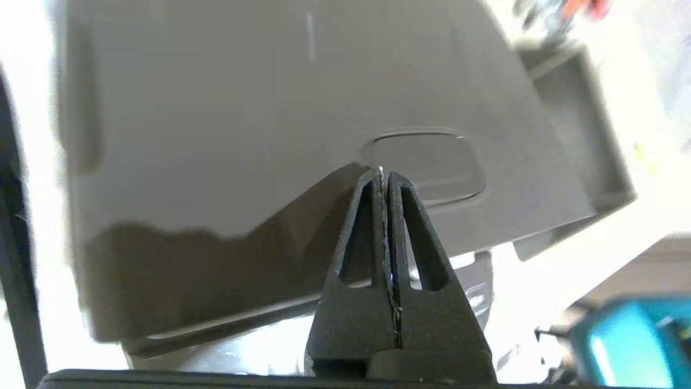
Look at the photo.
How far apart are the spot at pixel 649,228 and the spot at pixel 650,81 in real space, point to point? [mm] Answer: 360
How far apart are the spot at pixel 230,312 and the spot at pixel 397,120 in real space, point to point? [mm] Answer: 105
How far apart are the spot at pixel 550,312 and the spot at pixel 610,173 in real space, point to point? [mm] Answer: 385
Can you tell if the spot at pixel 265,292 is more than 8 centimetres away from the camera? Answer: Yes
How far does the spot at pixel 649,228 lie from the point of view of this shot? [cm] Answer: 76.0
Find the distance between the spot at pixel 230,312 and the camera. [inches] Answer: 4.2
